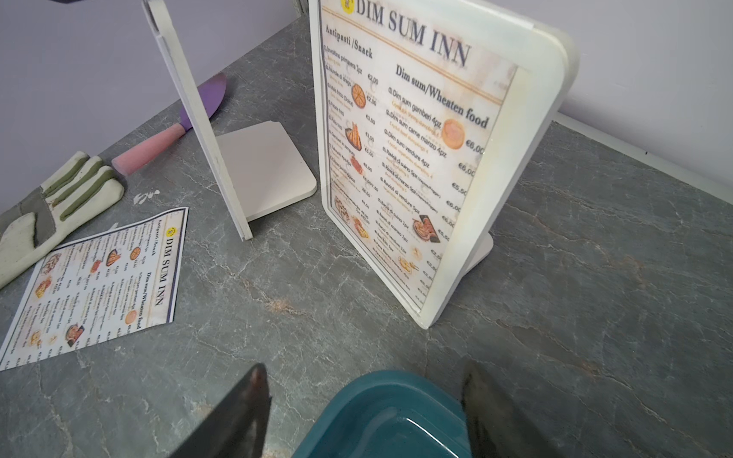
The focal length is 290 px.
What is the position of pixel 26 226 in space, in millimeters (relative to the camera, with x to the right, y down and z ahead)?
(-466, -3, 389)

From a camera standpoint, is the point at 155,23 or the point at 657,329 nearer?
the point at 155,23

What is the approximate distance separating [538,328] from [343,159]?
210mm

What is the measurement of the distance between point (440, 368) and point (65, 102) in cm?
62.5

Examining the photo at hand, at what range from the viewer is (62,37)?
15.43 inches

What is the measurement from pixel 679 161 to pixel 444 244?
0.919 feet

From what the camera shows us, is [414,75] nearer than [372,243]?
Yes

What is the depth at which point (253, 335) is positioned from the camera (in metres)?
0.281

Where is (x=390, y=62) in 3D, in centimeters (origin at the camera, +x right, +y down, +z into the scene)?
(1.3, -8.4, 15.3)

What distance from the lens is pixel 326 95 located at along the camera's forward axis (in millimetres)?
222

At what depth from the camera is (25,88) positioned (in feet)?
1.298

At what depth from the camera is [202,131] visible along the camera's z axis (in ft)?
0.730

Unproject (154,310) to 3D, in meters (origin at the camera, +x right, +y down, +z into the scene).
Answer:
(-0.224, 0.080, 0.306)

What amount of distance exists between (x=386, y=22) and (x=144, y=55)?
0.518 meters

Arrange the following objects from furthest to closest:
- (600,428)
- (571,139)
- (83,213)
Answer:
(83,213)
(571,139)
(600,428)

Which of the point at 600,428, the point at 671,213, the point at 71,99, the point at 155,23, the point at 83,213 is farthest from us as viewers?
the point at 71,99

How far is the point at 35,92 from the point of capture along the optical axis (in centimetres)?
40.4

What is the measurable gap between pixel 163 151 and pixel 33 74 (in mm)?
190

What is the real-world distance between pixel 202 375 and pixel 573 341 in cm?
32.5

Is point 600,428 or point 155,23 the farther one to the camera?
point 600,428

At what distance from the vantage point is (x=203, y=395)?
10.36 inches

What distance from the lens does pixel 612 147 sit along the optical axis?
31.2 cm

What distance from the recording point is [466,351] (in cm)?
24.6
